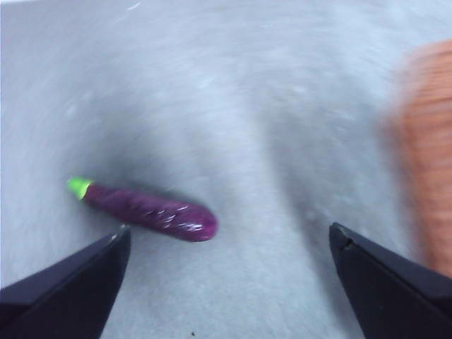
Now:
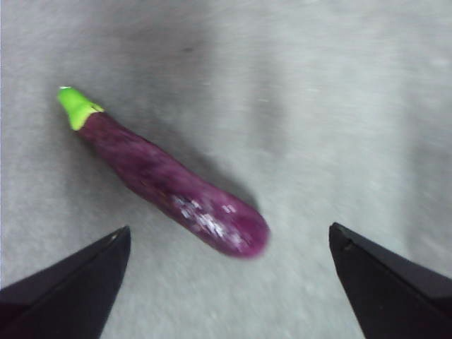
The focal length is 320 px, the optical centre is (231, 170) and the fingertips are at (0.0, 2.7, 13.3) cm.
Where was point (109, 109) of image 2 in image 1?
[98, 182]
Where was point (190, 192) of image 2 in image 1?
[156, 207]
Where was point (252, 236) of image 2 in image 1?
[203, 221]
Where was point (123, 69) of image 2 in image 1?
[101, 160]
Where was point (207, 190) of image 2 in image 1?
[167, 203]
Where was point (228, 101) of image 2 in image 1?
[170, 156]
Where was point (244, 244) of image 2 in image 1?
[200, 227]
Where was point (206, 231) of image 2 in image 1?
[172, 226]
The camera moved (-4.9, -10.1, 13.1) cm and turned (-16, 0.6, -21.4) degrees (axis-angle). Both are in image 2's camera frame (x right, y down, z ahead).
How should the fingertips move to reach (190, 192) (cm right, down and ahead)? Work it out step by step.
Match in image 1: (156, 207)
Lens distortion: small
Corrected for the turn = (156, 207) rotated by (16, -0.6, 21.4) degrees = (159, 88)
Shift in y = 88 - 192 = -104 px
Pixels from centre = 88 - 170 = -82 px
Depth = (focal length * move down - pixels from centre * move ahead) / shift = (320 * (-10.1) - (-82) * 13.1) / (-104) = (-3232 - (-1074.2)) / (-104) = -2157.8 / (-104) = 20.7 cm
Right of the camera = (x - centre x) * depth / focal length = (190 - 231) * 20.7 / 320 = -2.7 cm
Down from the camera = (y - centre y) * depth / focal length = (192 - 170) * 20.7 / 320 = 1.4 cm
From the fingertips = (right, down, depth) - fingertips = (-2.7, 1.4, 20.7) - (0.0, 2.7, 13.3) = (-2.7, -1.3, 7.4) cm
Between the fingers? no
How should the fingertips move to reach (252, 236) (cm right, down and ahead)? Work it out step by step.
Match in image 1: (203, 221)
Lens distortion: small
Corrected for the turn = (203, 221) rotated by (16, -0.6, 21.4) degrees = (200, 119)
Shift in y = 119 - 236 = -117 px
Pixels from centre = 119 - 170 = -51 px
Depth = (focal length * move down - pixels from centre * move ahead) / shift = (320 * (-10.1) - (-51) * 13.1) / (-117) = (-3232 - (-668.1)) / (-117) = -2563.9 / (-117) = 21.9 cm
Right of the camera = (x - centre x) * depth / focal length = (252 - 231) * 21.9 / 320 = 1.4 cm
Down from the camera = (y - centre y) * depth / focal length = (236 - 170) * 21.9 / 320 = 4.5 cm
From the fingertips = (right, down, depth) - fingertips = (1.4, 4.5, 21.9) - (0.0, 2.7, 13.3) = (1.4, 1.8, 8.6) cm
Between the fingers? no
